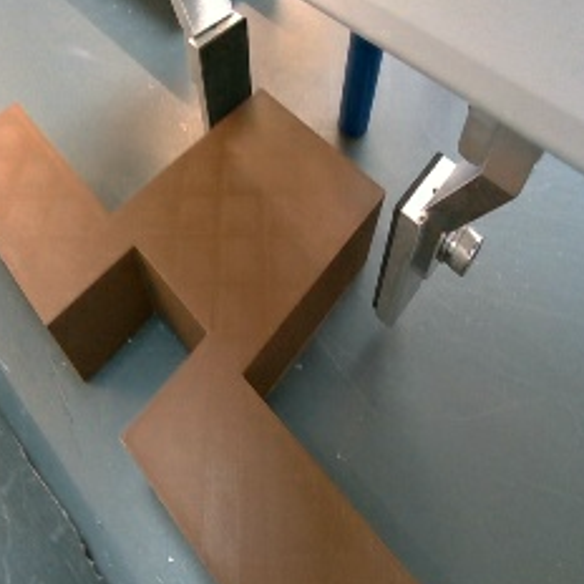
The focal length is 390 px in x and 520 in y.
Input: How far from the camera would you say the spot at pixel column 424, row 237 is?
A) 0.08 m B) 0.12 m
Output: B) 0.12 m
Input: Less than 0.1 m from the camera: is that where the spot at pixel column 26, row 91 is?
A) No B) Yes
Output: A) No
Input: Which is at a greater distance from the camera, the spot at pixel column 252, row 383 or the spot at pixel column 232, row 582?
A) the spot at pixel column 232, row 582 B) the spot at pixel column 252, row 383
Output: B) the spot at pixel column 252, row 383
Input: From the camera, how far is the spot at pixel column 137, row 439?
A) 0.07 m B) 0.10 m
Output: B) 0.10 m
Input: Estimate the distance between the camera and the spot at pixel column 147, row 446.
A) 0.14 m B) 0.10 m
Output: B) 0.10 m
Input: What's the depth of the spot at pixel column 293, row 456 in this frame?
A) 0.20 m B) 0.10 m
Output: B) 0.10 m
